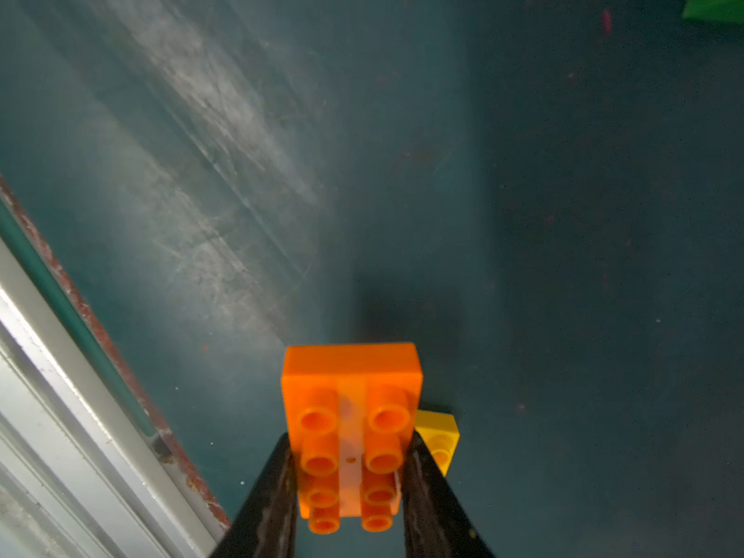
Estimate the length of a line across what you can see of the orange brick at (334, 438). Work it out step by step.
Real span ~ 3.0 cm
Edges: (290, 440), (411, 436)
Span in the image = sqrt((411 - 290)**2 + (440 - 436)**2) = 121 px
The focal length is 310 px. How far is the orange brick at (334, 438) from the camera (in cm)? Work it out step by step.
Depth = focal length * real span / span in the image = 310 * 3.0 / 121 = 7.7 cm
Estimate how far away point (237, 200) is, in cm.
10.4
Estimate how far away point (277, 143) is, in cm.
9.8
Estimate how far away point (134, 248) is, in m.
0.110
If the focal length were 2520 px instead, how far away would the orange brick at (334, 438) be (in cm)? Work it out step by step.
Depth = focal length * real span / span in the image = 2520 * 3.0 / 121 = 62.5 cm
